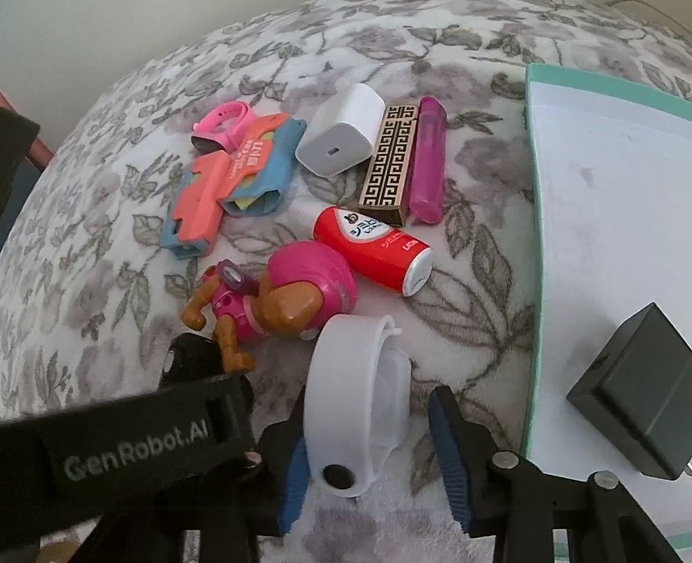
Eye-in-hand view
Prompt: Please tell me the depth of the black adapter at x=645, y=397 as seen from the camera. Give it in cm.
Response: 7.2 cm

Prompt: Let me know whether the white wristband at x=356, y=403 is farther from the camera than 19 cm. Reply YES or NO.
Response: NO

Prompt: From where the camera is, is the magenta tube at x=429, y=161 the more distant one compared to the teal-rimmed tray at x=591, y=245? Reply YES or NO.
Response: YES

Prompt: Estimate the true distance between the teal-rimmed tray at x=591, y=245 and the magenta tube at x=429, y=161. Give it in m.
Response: 0.087 m

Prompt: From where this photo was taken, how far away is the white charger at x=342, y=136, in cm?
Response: 16.4 cm

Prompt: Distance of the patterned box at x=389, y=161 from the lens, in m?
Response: 0.164 m

